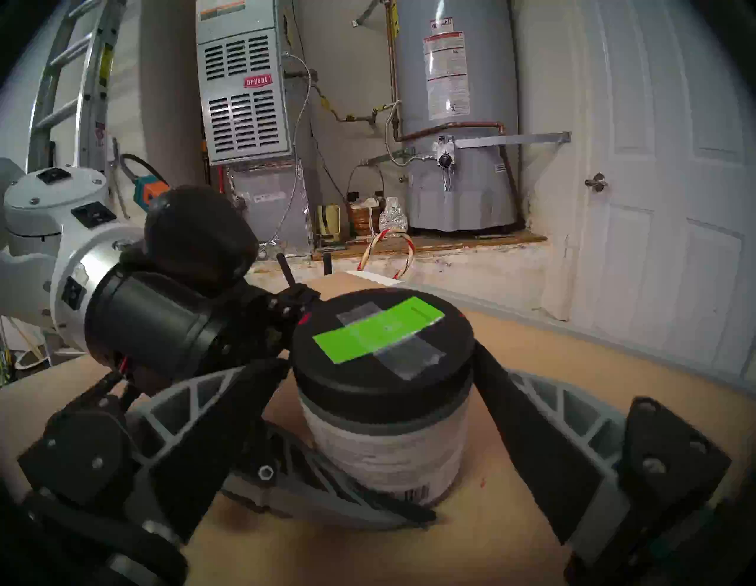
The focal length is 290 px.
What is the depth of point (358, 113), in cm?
167.5
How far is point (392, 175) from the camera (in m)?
1.632
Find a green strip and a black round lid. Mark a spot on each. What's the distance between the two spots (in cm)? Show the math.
Green strip: pixel (376, 332), depth ~ 10.8 cm
Black round lid: pixel (361, 389), depth ~ 8.4 cm
Offset in the image plane ~ 1.4 cm
Depth offset = 10.8 - 8.4 = 2.4 cm
Distance = sqrt(offset in the image plane**2 + depth offset**2) = sqrt(1.4**2 + 2.4**2) = 2.8 cm
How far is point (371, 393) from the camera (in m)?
0.083
